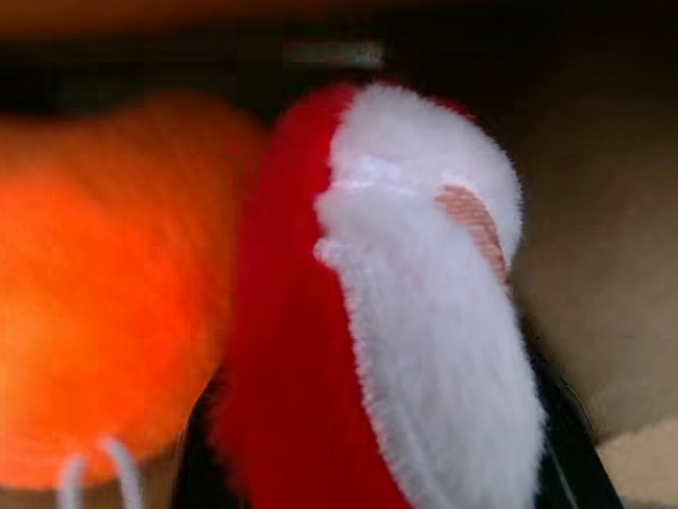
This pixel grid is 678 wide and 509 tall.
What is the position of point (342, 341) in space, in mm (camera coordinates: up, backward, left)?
(-9, -58, 0)

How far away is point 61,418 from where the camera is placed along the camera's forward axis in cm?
9.2

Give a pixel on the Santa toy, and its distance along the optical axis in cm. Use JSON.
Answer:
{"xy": [401, 355], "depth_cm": 5.3}

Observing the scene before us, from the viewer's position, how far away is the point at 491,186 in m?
0.08

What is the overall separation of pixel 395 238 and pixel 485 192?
0.02 m

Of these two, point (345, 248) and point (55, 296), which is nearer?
point (345, 248)

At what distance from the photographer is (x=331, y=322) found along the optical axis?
0.06m

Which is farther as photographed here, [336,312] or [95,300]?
[95,300]

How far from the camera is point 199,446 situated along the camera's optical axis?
6.2 centimetres

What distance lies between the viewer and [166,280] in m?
0.09

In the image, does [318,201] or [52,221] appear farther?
[52,221]

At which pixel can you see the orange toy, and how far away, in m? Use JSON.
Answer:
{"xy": [39, 294], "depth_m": 0.091}

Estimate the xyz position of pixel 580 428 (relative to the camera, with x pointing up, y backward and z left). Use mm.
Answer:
(-19, -64, -27)

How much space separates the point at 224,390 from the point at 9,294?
0.05m

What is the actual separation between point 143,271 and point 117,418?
2.4 centimetres

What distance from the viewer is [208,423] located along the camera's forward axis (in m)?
0.06

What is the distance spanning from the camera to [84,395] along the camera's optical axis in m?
0.09

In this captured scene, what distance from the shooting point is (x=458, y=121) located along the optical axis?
0.264 ft

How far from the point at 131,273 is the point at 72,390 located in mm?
21
